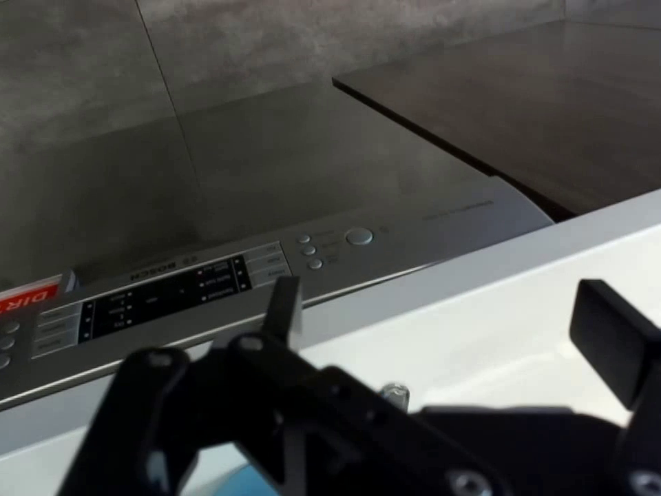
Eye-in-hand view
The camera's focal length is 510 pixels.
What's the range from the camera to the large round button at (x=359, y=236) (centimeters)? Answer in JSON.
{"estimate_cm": 39.2}
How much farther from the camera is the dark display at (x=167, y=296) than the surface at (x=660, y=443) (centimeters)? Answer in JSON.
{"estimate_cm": 29.4}
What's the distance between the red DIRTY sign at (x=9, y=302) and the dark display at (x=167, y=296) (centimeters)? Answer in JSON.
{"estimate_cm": 15.4}
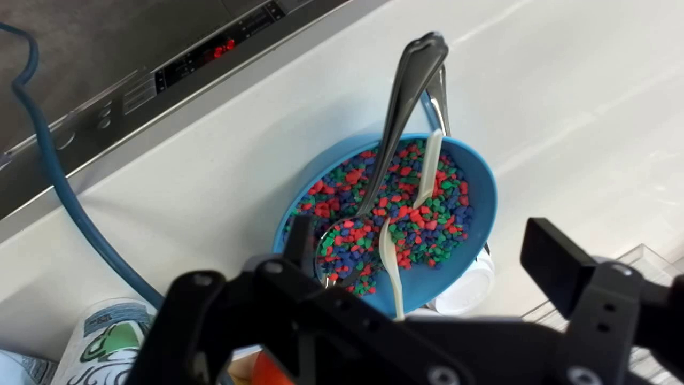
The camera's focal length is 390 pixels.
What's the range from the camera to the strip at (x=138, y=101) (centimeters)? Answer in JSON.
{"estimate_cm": 31.7}
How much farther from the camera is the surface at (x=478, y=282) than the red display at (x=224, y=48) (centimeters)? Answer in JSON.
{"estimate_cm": 10.4}
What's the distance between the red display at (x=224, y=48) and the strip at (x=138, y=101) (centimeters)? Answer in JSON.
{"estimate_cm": 8.2}
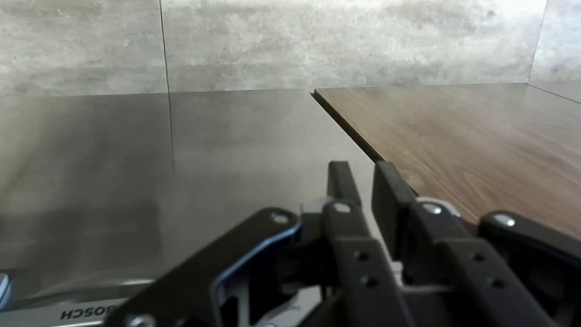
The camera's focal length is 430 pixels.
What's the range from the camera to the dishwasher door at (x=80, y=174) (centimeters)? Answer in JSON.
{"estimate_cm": 54.6}
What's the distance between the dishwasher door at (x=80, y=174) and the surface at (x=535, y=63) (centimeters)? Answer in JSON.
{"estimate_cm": 110.7}
